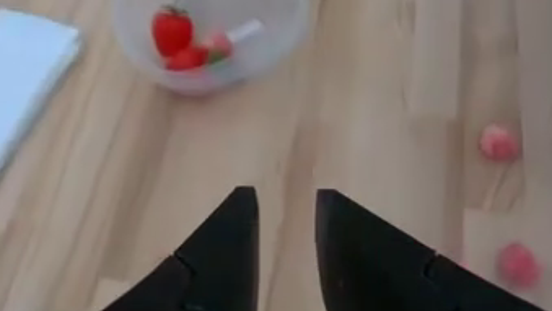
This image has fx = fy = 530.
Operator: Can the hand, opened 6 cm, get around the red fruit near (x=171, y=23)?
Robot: Yes
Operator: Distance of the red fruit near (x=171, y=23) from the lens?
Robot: Roughly 19.2 in from the viewpoint.
